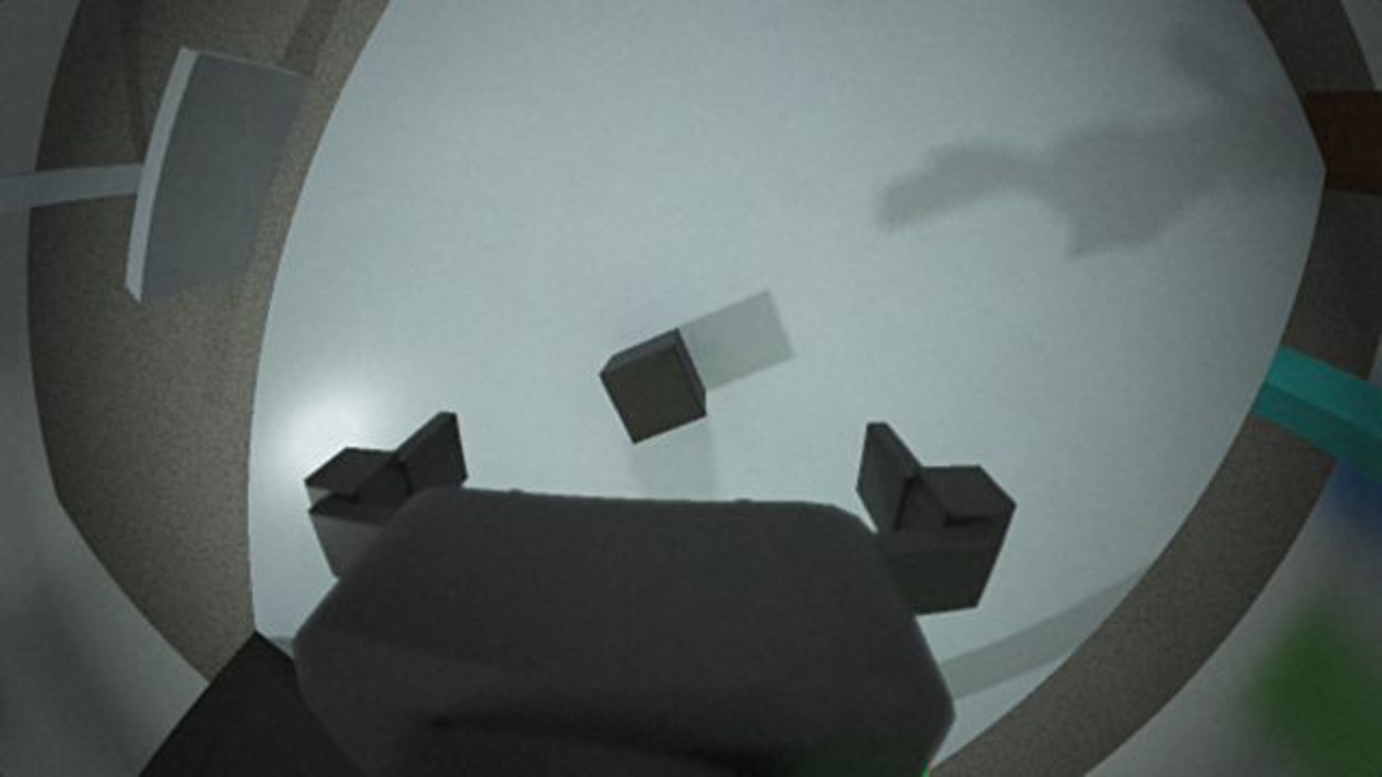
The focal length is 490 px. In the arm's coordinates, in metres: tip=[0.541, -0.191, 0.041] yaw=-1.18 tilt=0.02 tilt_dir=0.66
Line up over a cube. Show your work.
Cube: at (655, 387)
Where the gripper would land: (674, 365)
Offset right in the image ≈ -0.007 m
Offset up in the image ≈ -0.010 m
Image right, in the arm's axes = (cos(yaw), sin(yaw)) = (cos(-1.18), sin(-1.18)) = (0.381, -0.925)
Image up, in the arm's axes = (-sin(yaw), cos(yaw)) = (0.925, 0.381)
Move = offset right × image right + offset up × image up = -0.007 × (0.381, -0.925) + (-0.010) × (0.925, 0.381) = (-0.012, 0.003) m
Goal = tip + move = (0.541, -0.191) + (-0.012, 0.003) = (0.529, -0.188) m
Length of the move = √((-0.012)² + 0.003²) = 0.012 m
Lined up to begin with (within 0.02 m)? 0.012 < 0.02, so yes
